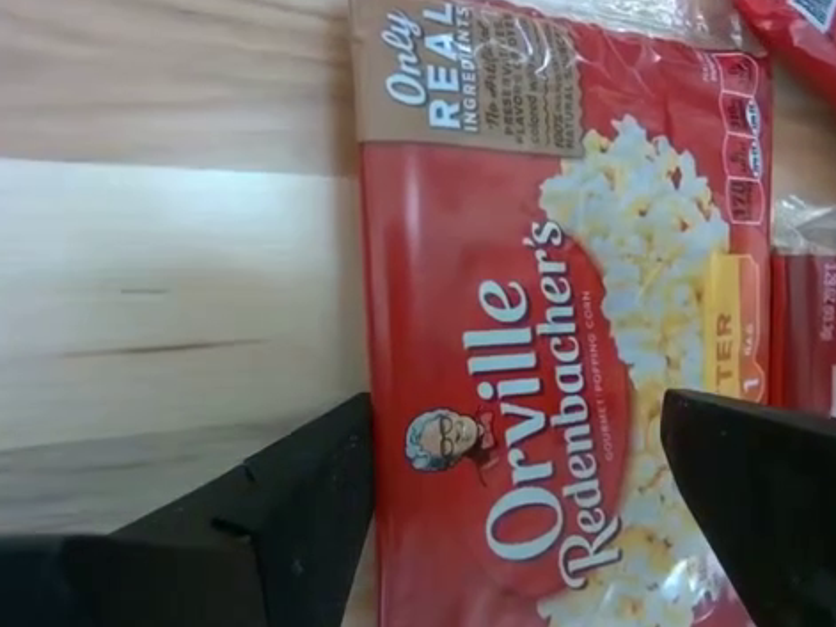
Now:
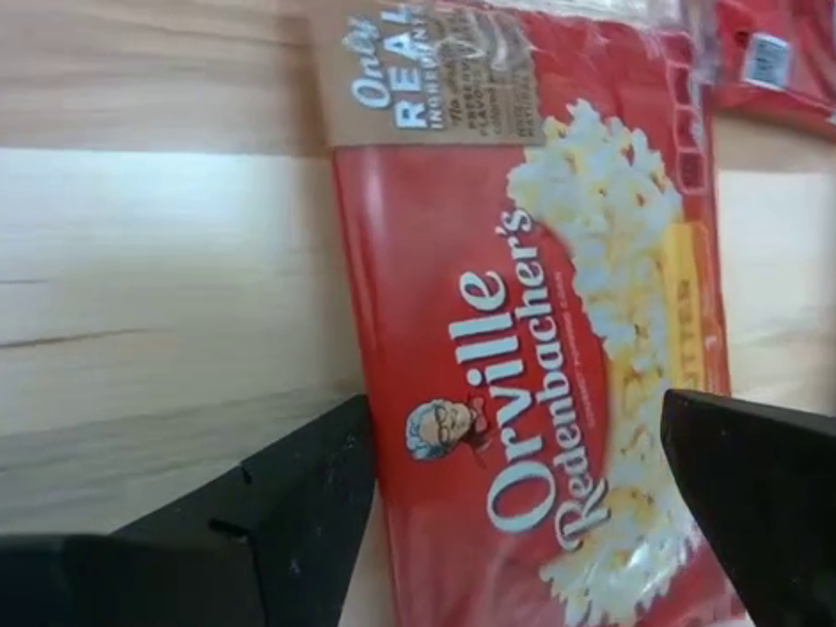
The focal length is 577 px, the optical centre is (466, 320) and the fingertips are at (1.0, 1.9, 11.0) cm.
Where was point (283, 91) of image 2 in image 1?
[329, 110]
